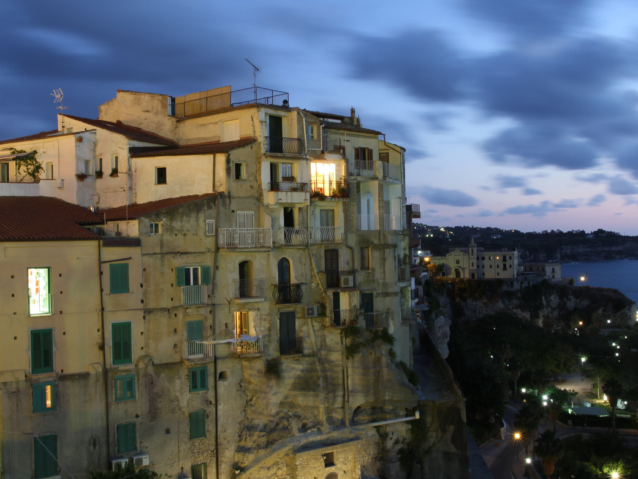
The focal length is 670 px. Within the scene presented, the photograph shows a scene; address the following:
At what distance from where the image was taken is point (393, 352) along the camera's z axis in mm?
39240

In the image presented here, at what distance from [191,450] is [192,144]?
16750mm

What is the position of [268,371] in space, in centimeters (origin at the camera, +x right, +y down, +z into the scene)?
(-257, 674, 3447)

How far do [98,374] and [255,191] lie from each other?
11726 millimetres

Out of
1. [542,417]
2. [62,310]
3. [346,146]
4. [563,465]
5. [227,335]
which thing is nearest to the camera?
[62,310]

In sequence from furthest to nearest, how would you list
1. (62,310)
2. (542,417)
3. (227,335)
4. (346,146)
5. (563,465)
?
(542,417) → (563,465) → (346,146) → (227,335) → (62,310)

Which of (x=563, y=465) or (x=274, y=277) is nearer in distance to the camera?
(x=274, y=277)

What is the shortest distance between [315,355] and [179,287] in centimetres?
869

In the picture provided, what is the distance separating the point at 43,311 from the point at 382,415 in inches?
738

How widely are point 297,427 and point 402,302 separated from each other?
12401 millimetres

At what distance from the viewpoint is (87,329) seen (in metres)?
29.0

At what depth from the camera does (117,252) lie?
2977cm

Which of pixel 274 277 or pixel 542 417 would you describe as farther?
pixel 542 417

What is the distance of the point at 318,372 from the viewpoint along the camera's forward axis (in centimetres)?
3574

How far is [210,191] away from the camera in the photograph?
111 ft

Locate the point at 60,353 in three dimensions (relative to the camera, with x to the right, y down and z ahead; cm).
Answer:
(-1077, 474, 2818)

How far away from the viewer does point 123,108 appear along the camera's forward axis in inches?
1596

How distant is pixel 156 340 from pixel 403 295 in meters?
18.4

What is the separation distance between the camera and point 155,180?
34.9 metres

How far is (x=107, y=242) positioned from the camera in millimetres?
29628

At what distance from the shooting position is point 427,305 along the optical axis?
59.5 m

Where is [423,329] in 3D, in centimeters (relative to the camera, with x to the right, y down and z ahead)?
(837, 718, 5340)

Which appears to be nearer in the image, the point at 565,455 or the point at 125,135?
the point at 125,135
